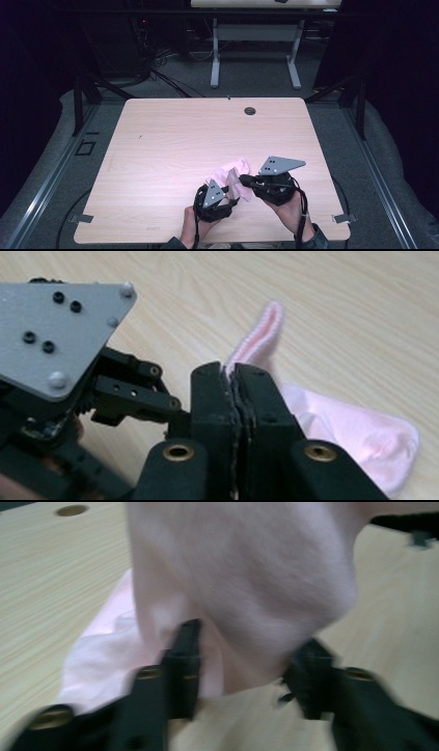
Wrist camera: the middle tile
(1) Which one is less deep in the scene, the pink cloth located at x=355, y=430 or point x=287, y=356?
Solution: The pink cloth located at x=355, y=430.
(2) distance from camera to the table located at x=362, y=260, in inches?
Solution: ~17.3 in.
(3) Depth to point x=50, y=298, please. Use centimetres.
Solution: ~14.3 cm.
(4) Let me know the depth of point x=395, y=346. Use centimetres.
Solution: ~35.9 cm.
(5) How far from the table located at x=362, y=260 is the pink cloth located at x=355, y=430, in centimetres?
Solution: ~23.3 cm.
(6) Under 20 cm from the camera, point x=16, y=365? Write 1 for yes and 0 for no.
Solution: 1
